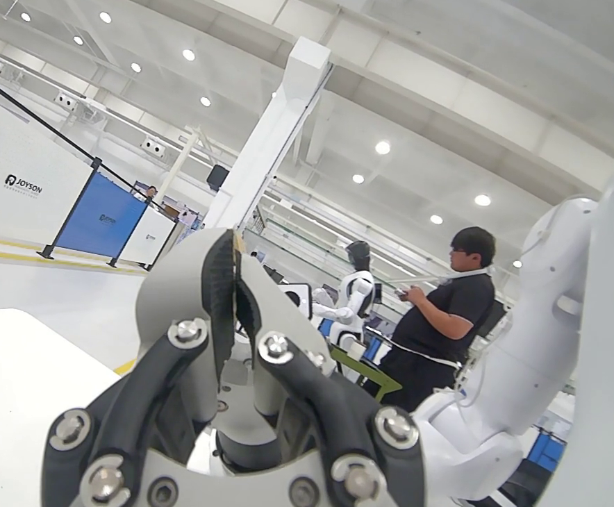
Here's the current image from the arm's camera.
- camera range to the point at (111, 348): 206 cm
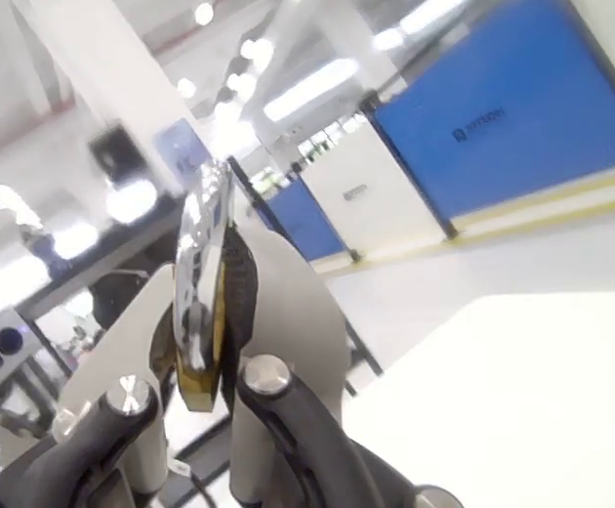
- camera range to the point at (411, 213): 389 cm
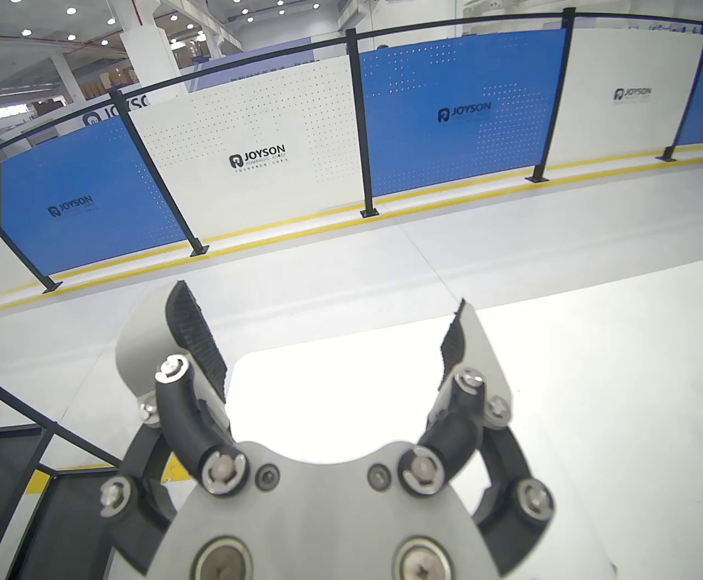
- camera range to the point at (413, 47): 153 cm
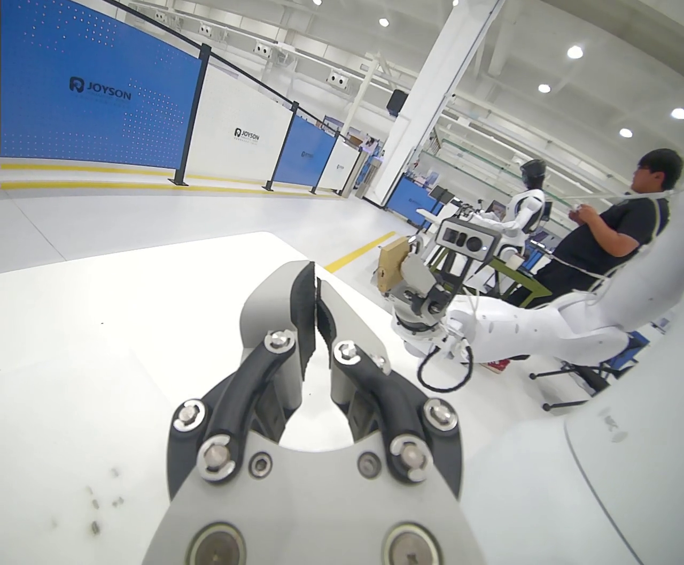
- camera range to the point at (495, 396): 192 cm
